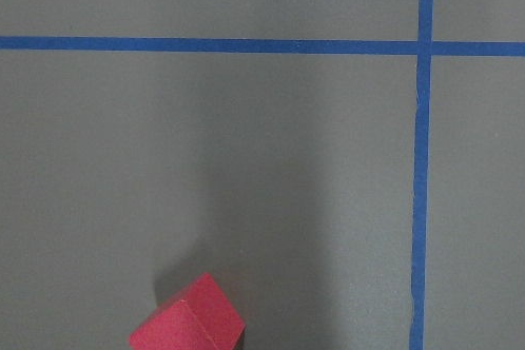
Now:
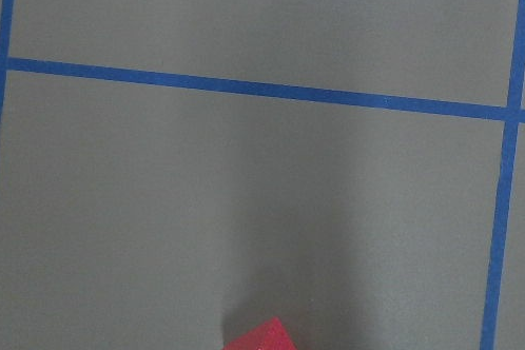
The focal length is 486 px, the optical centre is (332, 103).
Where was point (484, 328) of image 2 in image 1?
[414, 263]
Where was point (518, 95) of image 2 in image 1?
[428, 28]
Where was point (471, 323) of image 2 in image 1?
[401, 259]
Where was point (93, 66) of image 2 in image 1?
[1, 36]
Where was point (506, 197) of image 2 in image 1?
[425, 131]
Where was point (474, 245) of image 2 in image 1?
[398, 181]
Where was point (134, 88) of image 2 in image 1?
[44, 54]
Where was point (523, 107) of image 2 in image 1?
[433, 39]
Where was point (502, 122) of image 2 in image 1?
[415, 56]
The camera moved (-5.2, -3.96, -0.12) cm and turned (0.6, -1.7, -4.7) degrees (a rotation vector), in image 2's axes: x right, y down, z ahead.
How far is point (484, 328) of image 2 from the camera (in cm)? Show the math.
Same point in image 1: (414, 263)
Lens distortion: small
Corrected for the turn = (414, 263) rotated by (-0.6, 1.7, 4.7) degrees = (415, 276)
Parallax in x = 415 - 484 = -69 px
Pixels from centre = 415 - 332 = 83 px
Depth = (focal length * move right - pixels from centre * move ahead) / parallax = (486 * (-5.2) - 83 * (-0.12)) / (-69) = (-2527.2 - (-9.96)) / (-69) = -2517.24 / (-69) = 36.5 cm
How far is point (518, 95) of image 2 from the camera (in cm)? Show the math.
Same point in image 1: (428, 28)
Lens distortion: small
Corrected for the turn = (428, 28) rotated by (-0.6, 1.7, 4.7) degrees = (449, 41)
Parallax in x = 449 - 518 = -69 px
Pixels from centre = 449 - 332 = 117 px
Depth = (focal length * move right - pixels from centre * move ahead) / parallax = (486 * (-5.2) - 117 * (-0.12)) / (-69) = (-2527.2 - (-14.04)) / (-69) = -2513.16 / (-69) = 36.4 cm
